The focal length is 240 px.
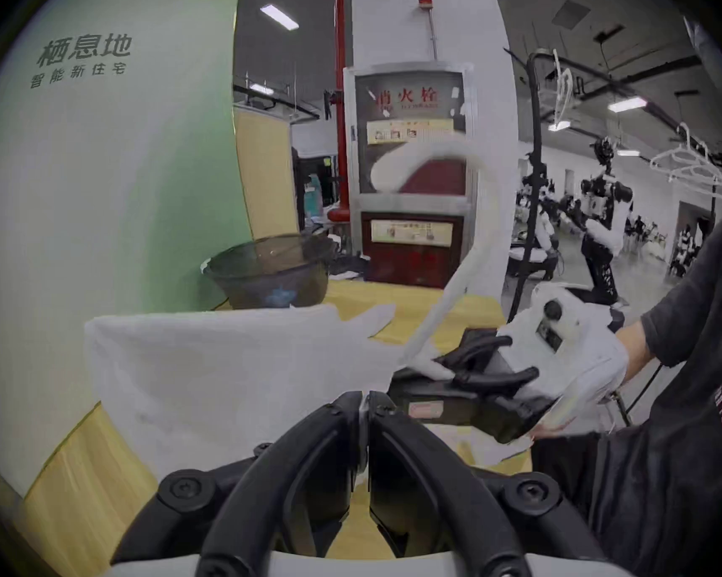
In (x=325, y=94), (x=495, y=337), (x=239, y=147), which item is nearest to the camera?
(x=495, y=337)

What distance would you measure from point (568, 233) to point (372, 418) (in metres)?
5.356

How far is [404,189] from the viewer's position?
117.7cm

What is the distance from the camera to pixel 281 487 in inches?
1.79

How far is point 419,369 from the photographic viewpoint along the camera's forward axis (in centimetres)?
12.6

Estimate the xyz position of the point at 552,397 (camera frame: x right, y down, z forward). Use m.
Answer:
(0.124, 0.070, 0.110)

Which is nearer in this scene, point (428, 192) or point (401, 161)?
point (401, 161)

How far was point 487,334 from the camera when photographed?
0.543ft

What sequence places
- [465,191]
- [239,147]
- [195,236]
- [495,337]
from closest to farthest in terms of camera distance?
[495,337] < [195,236] < [239,147] < [465,191]

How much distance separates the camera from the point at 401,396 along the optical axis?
0.126 m

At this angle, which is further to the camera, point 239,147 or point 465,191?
point 465,191

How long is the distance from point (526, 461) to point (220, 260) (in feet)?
2.664

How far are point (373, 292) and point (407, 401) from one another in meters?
0.579

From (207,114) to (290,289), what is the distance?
631 millimetres

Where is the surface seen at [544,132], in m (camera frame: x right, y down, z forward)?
(4.421, -3.805, 3.802)

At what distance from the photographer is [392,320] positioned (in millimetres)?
559

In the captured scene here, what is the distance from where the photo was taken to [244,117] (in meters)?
0.677

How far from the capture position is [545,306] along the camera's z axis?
13.1cm

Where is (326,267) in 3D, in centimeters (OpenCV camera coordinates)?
(-9.1, -5.5, 62.3)

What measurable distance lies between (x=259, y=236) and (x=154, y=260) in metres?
0.457

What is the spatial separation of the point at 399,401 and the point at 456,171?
1225mm

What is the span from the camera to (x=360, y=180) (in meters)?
1.222

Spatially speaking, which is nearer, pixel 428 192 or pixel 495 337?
pixel 495 337
